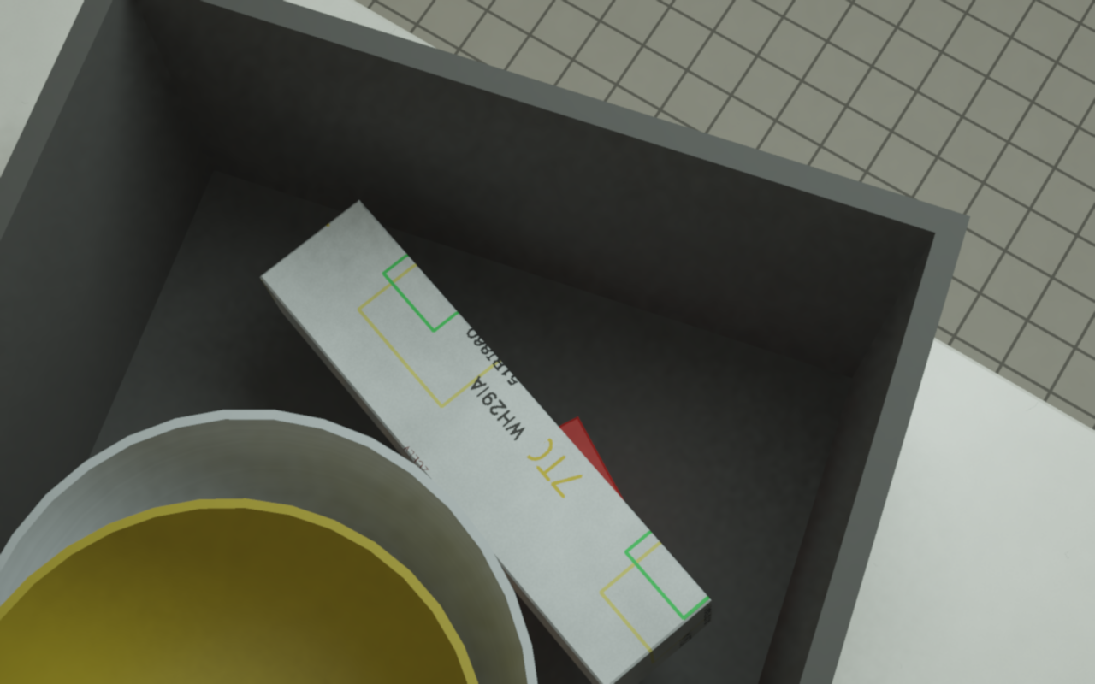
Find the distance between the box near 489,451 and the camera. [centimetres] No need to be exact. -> 63
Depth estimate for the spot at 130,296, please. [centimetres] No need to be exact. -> 71
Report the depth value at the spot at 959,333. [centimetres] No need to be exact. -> 160
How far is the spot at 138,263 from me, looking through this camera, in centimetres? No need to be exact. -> 71
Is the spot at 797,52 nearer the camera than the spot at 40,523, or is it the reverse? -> spot at 40,523
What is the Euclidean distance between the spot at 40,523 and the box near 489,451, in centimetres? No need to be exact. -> 16
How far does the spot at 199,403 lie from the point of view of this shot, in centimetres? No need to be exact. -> 73
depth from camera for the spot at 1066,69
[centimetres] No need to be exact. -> 167
